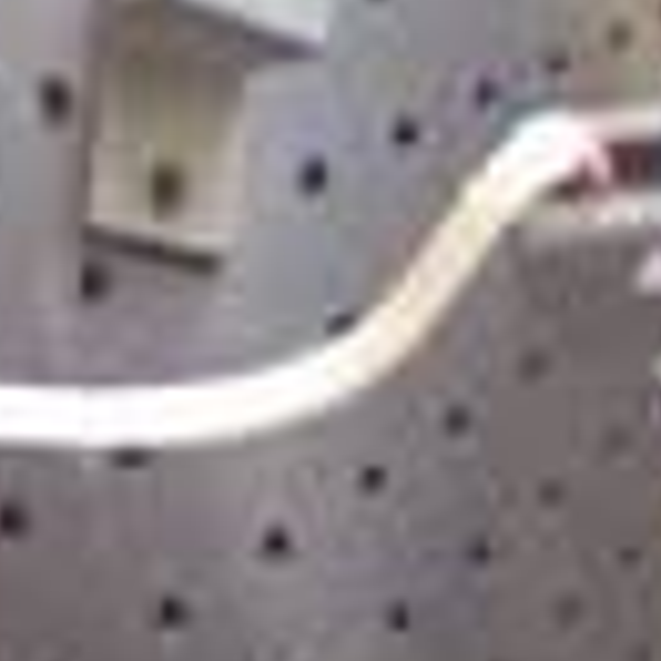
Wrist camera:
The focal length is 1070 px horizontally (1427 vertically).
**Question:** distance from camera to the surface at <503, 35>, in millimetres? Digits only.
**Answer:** 236

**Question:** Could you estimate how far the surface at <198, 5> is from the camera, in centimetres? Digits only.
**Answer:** 16.2

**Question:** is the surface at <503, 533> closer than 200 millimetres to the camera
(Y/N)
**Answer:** N

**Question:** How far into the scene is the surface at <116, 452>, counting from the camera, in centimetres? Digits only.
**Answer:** 18.7

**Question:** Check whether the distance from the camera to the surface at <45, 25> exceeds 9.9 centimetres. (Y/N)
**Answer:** Y

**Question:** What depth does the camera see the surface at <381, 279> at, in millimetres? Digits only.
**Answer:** 218

